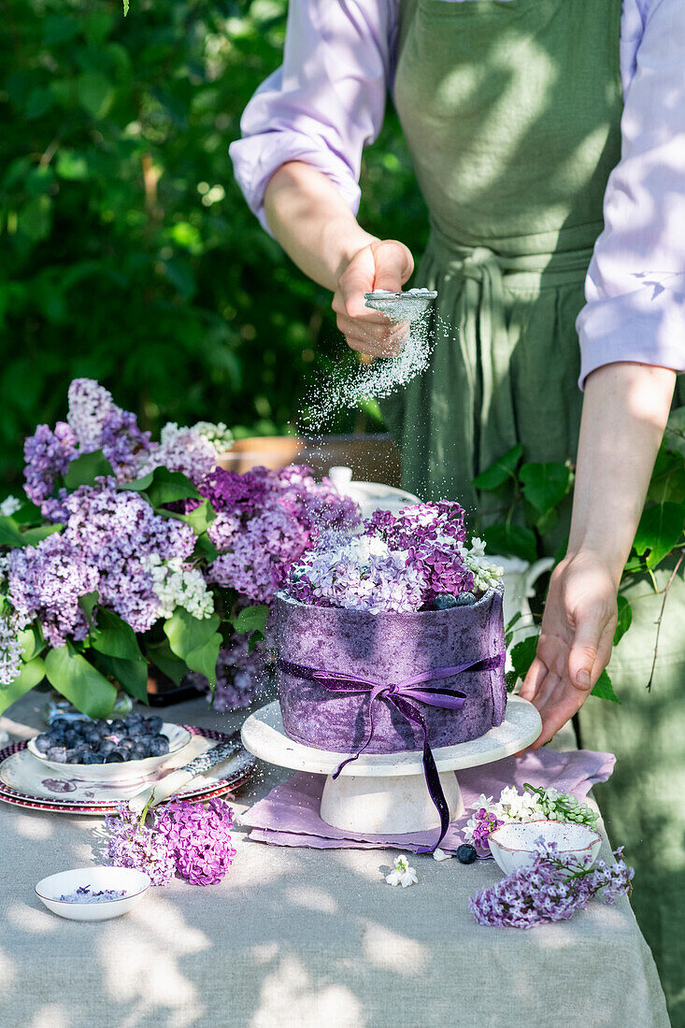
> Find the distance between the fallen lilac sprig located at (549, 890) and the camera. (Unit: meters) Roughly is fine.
1.4
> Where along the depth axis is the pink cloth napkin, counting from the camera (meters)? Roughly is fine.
1.6
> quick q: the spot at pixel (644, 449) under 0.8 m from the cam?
no
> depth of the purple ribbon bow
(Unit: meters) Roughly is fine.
1.5
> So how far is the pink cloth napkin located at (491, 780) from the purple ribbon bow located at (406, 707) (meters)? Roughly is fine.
0.2
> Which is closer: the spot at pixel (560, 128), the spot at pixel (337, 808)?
spot at pixel (337, 808)
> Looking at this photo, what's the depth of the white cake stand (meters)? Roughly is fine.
1.5
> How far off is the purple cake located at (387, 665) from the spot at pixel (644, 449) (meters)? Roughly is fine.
0.4
